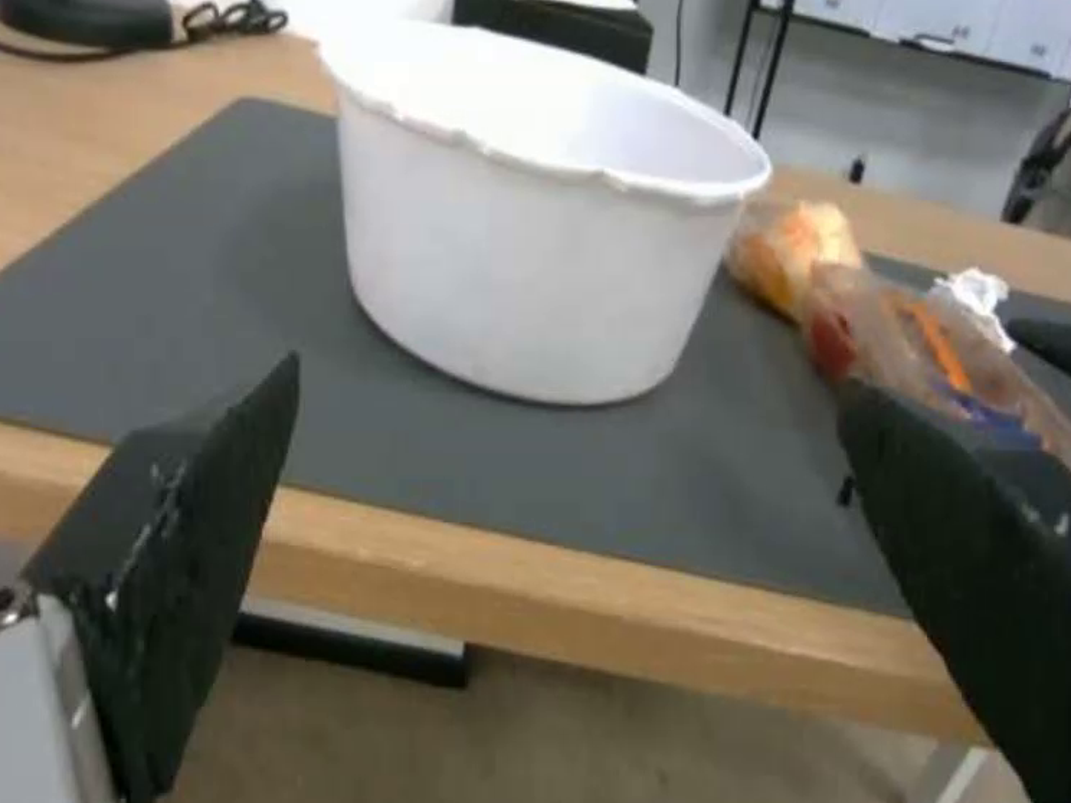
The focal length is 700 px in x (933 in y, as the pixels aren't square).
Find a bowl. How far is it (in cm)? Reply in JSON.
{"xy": [541, 223], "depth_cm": 29.0}
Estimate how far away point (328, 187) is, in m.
0.48
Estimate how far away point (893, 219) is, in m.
0.75
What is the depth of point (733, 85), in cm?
260.8
